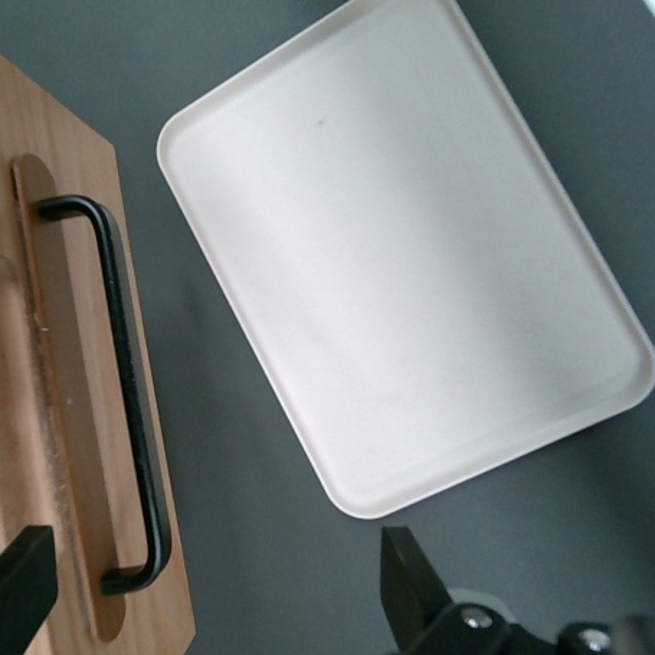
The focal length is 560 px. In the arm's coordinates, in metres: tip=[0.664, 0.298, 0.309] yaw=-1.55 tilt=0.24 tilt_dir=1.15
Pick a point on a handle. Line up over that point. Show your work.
Handle: at (130, 579)
Going straight down, the gripper lands at: (321, 396)
Offset right in the image ≈ -0.055 m
Offset up in the image ≈ -0.045 m
Image right, in the arm's axes = (cos(yaw), sin(yaw)) = (cos(-1.55), sin(-1.55)) = (0.021, -1.000)
Image up, in the arm's axes = (-sin(yaw), cos(yaw)) = (1.000, 0.021)
Move = offset right × image right + offset up × image up = -0.055 × (0.021, -1.000) + (-0.045) × (1.000, 0.021) = (-0.046, 0.054) m
Goal = tip + move = (0.664, 0.298) + (-0.046, 0.054) = (0.618, 0.352) m
Distance to move = √((-0.046)² + 0.054²) = 0.071 m
Lined up before the move (within 0.02 m)? 0.071 ≥ 0.02, so no
